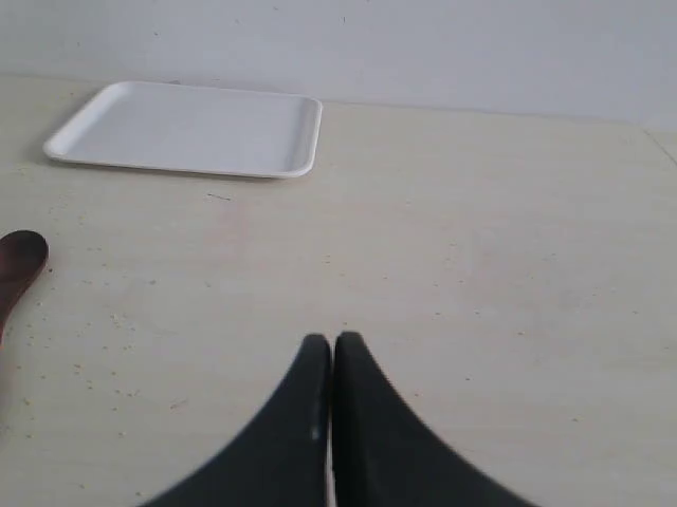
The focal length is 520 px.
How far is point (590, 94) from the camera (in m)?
0.63
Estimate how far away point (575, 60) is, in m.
0.61
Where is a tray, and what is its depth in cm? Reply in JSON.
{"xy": [191, 129], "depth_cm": 56.9}
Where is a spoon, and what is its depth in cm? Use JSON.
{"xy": [19, 265], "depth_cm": 37.7}
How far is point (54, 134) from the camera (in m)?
0.52
